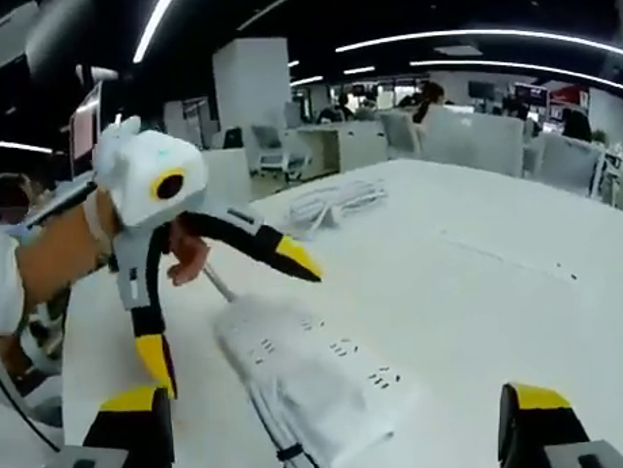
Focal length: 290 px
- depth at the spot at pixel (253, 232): 9 inches
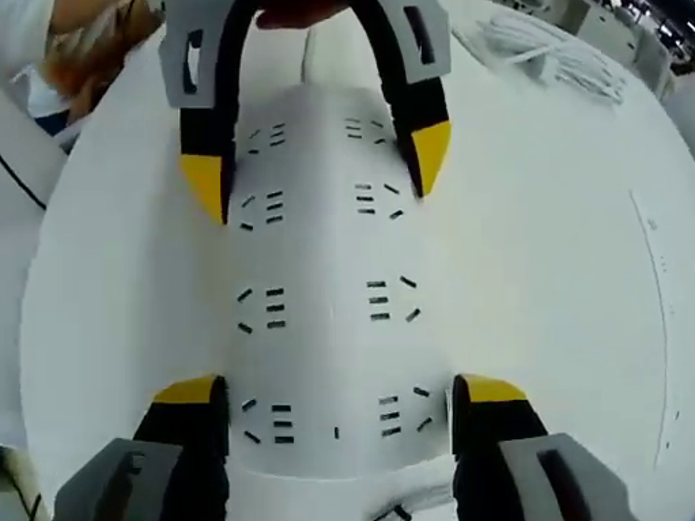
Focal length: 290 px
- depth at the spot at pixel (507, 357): 5 inches
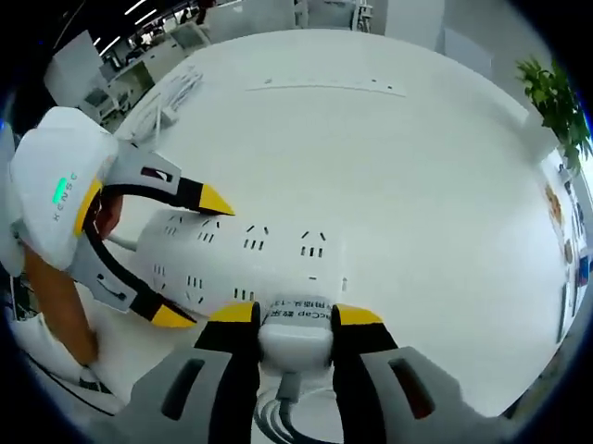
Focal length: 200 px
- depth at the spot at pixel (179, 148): 10 inches
